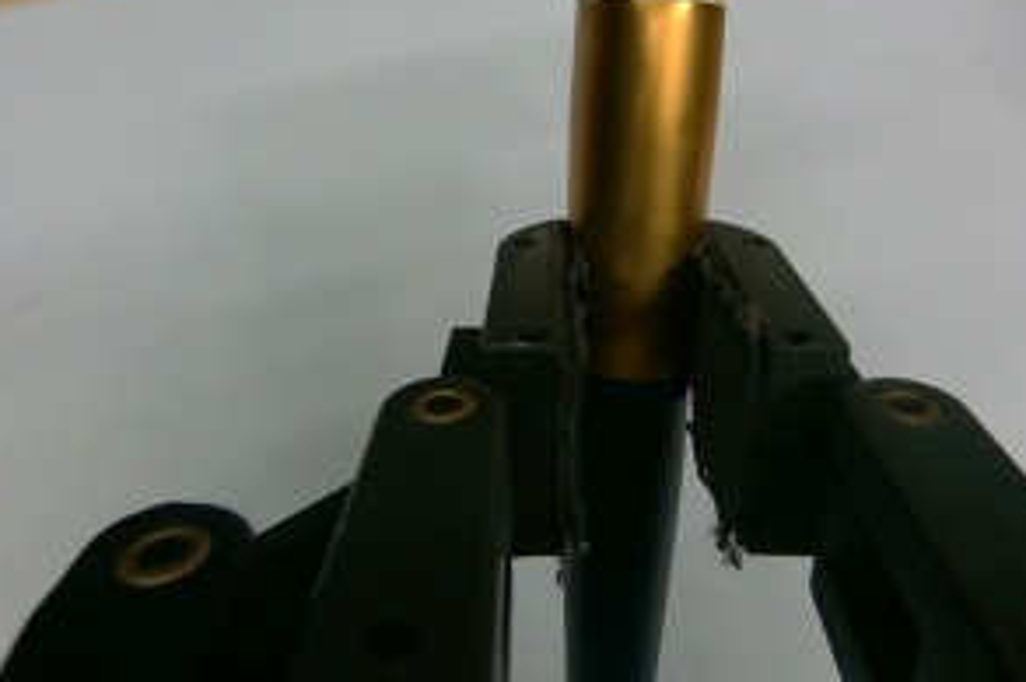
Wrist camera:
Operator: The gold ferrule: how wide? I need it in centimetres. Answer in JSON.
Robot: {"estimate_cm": 1.5}
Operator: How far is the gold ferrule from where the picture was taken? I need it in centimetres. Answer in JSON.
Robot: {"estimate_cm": 7.6}
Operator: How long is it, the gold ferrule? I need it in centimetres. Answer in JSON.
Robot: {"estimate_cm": 4.2}
